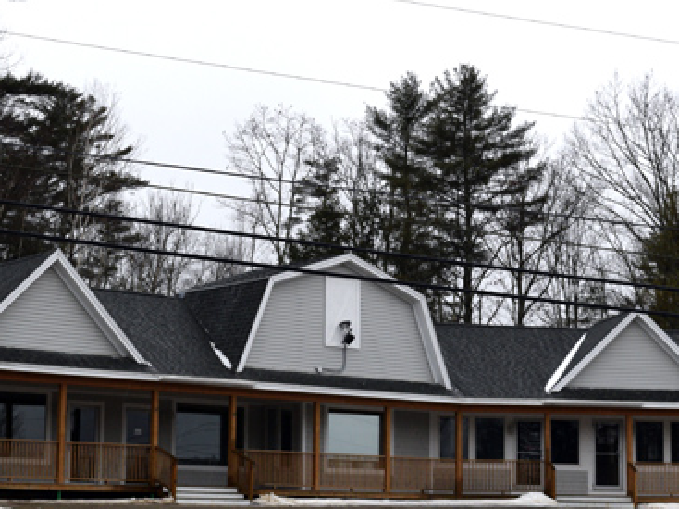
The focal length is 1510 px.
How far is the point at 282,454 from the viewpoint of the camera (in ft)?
129

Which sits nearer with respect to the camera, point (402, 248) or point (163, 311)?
point (163, 311)

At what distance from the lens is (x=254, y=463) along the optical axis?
38.3m

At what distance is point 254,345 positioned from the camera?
40.1 meters

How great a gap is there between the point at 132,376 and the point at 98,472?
250cm

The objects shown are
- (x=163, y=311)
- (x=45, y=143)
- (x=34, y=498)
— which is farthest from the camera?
(x=45, y=143)

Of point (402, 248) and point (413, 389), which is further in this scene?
point (402, 248)

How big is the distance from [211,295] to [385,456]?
6741 millimetres

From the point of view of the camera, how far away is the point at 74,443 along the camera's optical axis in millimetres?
35816

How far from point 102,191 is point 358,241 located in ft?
32.5

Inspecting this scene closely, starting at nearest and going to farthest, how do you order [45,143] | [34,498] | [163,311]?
1. [34,498]
2. [163,311]
3. [45,143]

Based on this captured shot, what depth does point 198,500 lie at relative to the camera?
120ft

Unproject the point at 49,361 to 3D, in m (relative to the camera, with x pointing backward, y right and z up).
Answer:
(-35.47, -6.83, -2.52)

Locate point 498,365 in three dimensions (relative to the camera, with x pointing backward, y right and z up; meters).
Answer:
(-45.10, 4.75, -3.32)

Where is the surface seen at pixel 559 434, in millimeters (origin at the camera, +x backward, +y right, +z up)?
(-45198, 6588, -5371)

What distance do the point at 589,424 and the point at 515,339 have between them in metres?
3.67

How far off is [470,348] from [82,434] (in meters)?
13.3

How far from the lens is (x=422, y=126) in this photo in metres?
61.5

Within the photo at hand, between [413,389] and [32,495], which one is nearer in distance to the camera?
[32,495]

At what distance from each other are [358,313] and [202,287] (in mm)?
4798

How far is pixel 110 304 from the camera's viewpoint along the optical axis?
39948 millimetres

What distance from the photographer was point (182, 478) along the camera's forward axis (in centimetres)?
3888

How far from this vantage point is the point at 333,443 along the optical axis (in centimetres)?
4112
